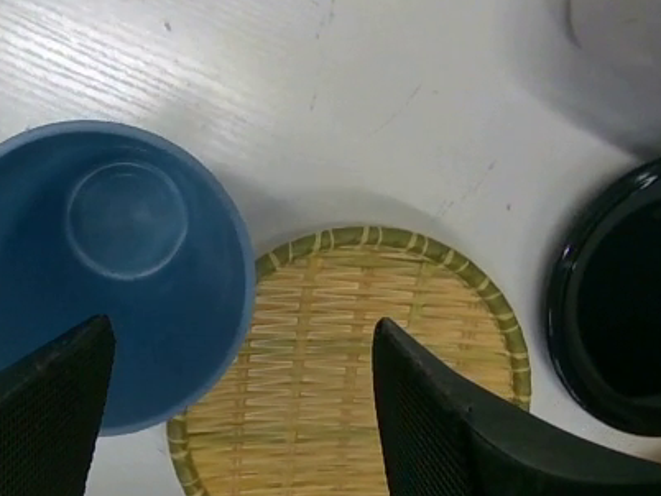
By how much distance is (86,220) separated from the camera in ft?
0.923

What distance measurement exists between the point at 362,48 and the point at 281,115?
48 mm

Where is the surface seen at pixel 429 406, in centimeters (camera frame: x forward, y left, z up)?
(9.7, -1.5, -2.4)

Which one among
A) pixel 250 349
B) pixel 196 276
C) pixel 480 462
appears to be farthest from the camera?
pixel 250 349

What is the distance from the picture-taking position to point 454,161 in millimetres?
321

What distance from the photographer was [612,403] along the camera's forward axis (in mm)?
349

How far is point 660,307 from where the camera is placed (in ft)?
1.157

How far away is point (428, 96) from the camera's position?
31.2 centimetres

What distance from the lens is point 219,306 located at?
8.31 inches

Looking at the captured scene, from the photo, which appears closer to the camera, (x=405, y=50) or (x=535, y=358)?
(x=405, y=50)

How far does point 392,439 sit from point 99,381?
0.203 feet

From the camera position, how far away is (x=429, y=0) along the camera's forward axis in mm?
304

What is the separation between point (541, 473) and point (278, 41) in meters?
0.258

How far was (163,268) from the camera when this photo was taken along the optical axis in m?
0.289

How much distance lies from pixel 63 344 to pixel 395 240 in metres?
0.199

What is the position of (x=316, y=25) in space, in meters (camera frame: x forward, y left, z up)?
(0.294, 0.007, 0.101)

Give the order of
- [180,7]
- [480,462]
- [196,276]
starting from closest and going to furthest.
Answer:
[480,462] → [196,276] → [180,7]

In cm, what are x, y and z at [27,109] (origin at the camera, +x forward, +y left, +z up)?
(27.1, 13.3, 6.1)

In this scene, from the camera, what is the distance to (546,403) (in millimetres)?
357

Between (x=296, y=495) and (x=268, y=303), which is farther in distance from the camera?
(x=296, y=495)

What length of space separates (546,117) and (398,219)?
8.8cm

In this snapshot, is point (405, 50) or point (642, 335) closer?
point (405, 50)

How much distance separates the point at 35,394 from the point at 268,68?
0.733 ft
